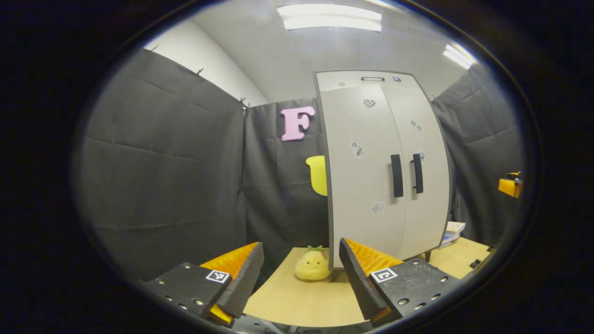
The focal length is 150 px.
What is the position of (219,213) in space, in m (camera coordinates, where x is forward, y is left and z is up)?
(0.939, 0.568, -0.367)

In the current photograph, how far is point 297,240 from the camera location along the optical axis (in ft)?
3.891

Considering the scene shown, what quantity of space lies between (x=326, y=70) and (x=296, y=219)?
49.48 inches

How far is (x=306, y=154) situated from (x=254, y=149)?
0.492 meters

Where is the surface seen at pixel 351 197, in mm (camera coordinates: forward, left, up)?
(519, -202, -118)

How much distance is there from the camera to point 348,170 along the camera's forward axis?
0.533 meters

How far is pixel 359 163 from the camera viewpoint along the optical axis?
20.15 inches

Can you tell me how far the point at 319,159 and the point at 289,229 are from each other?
73.6cm

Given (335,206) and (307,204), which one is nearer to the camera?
(335,206)

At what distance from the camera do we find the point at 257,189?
1253 mm

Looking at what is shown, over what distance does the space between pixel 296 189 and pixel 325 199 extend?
26.1 cm

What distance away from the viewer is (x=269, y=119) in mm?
1426

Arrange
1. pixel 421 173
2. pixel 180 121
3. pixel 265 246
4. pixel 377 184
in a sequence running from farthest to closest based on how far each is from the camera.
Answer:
pixel 265 246 → pixel 180 121 → pixel 377 184 → pixel 421 173

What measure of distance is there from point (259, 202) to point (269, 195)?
0.110 metres

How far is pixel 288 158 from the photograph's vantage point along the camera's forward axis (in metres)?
1.313

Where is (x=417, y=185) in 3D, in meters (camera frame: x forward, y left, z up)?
(0.349, -0.378, -0.056)

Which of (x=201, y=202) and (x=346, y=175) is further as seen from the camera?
(x=201, y=202)

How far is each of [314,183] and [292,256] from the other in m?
0.723

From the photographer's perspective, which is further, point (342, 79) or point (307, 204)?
point (307, 204)

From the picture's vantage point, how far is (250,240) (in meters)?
1.174

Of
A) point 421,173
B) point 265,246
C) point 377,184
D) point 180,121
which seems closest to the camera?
point 421,173

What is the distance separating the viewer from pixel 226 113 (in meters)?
1.196

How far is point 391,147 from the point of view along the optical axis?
1.518 feet
